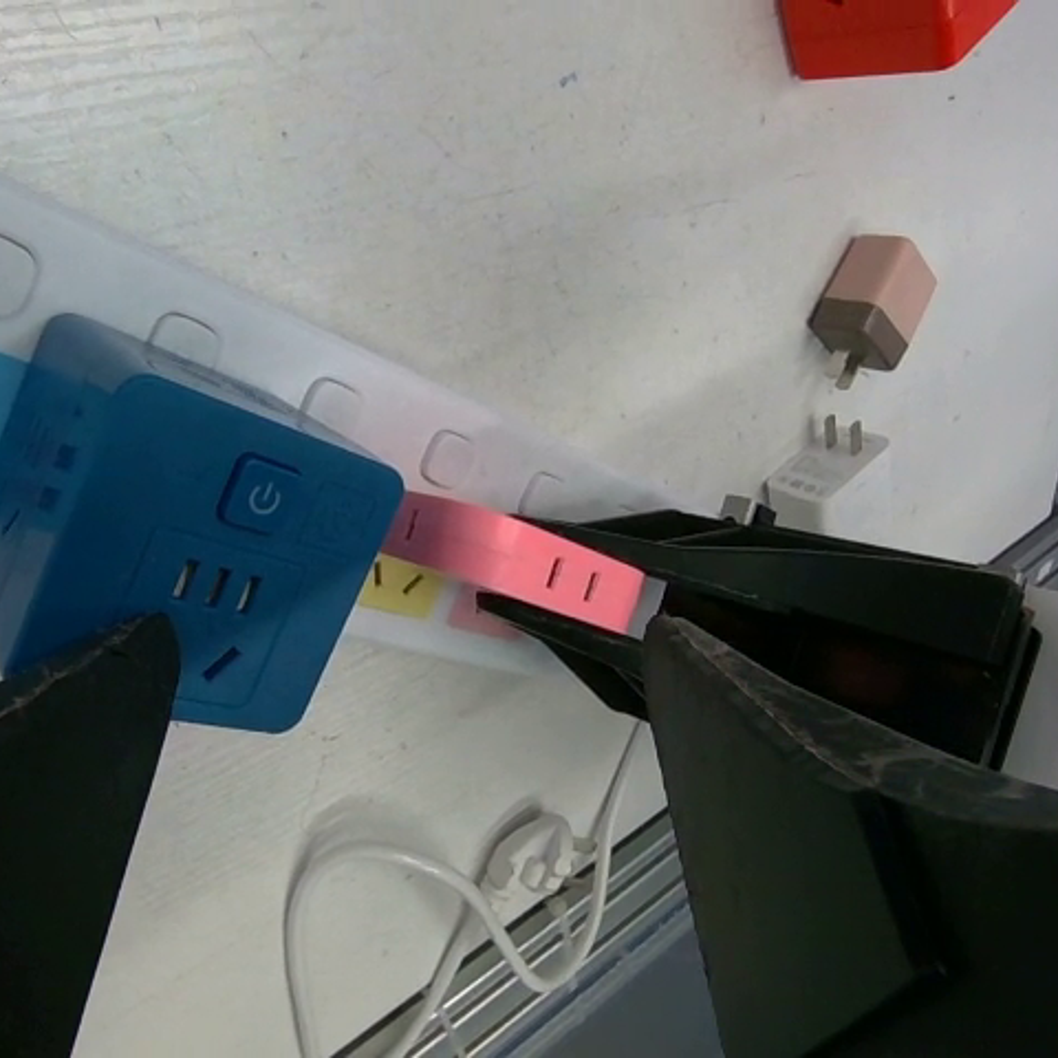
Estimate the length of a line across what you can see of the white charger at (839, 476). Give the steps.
True size ≈ 5.1 cm
Edge pixels: (782, 466), (890, 486)
Size in the image = sqrt((890 - 782)^2 + (486 - 466)^2) = 110 px
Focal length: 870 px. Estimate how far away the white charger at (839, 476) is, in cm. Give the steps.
Depth = focal length * true size / size in the image = 870 * 5.1 / 110 = 40.3 cm
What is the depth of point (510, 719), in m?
0.352
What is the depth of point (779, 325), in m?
0.363
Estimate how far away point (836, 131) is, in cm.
34.2
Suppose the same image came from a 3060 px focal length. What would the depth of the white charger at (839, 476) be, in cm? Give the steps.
Depth = focal length * true size / size in the image = 3060 * 5.1 / 110 = 141.9 cm
